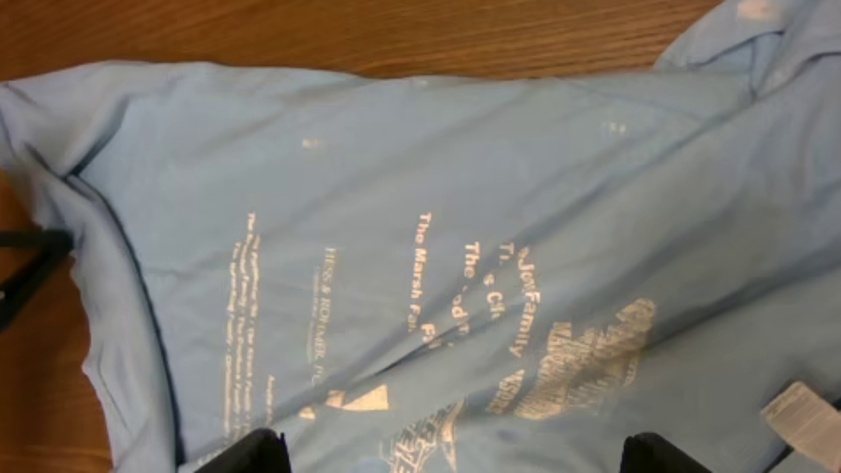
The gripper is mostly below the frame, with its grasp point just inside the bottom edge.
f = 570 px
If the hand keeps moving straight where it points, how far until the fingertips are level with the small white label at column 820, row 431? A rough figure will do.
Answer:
About 6 inches.
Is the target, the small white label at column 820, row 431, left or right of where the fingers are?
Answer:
Right.
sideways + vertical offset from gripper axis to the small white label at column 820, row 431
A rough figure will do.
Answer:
7 inches right / 5 inches down.
